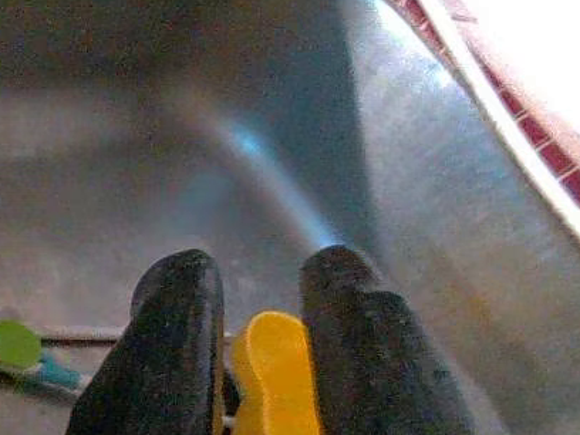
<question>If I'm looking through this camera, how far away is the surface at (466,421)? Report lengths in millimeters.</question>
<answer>62 mm.</answer>
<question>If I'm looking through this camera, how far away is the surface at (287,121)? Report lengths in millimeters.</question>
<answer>385 mm.</answer>
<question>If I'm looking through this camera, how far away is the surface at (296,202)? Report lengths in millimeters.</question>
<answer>388 mm.</answer>
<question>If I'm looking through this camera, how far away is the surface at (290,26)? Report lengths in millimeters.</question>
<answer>360 mm.</answer>
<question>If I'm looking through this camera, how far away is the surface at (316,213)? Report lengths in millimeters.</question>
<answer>386 mm.</answer>
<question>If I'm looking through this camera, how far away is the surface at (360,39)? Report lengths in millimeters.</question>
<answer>352 mm.</answer>
